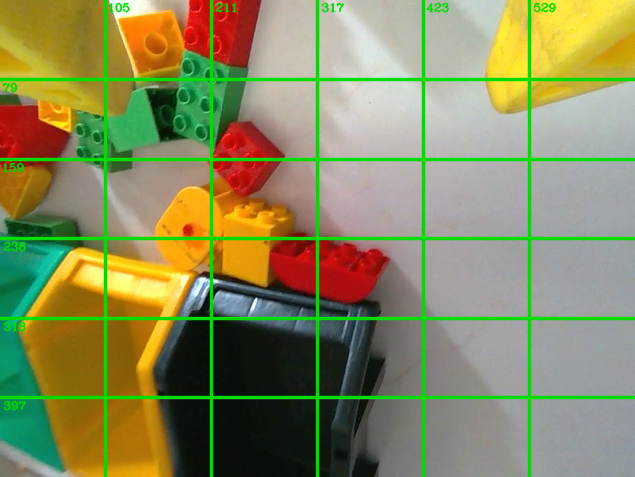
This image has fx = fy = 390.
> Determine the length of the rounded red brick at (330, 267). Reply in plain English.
Best guess, 63 mm.
